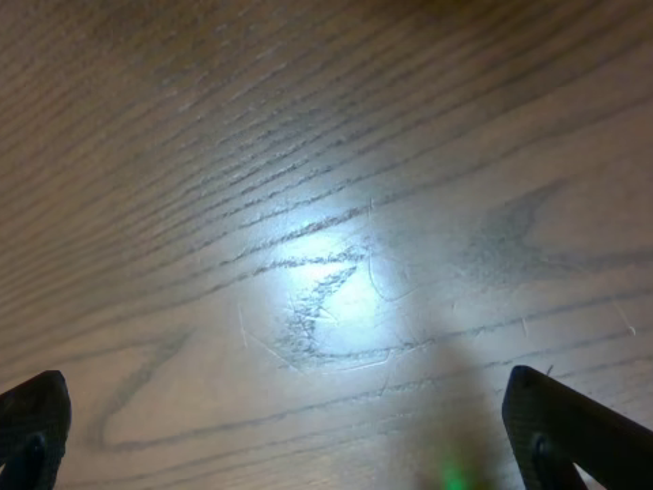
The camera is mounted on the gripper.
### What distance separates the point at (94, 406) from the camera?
8.7 inches

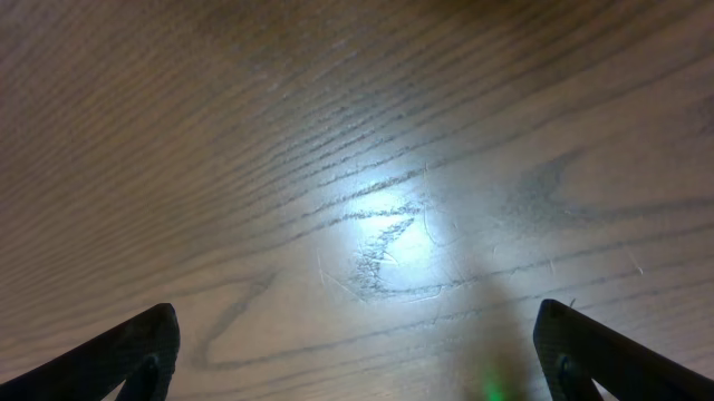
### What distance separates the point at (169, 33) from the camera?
5.8 inches

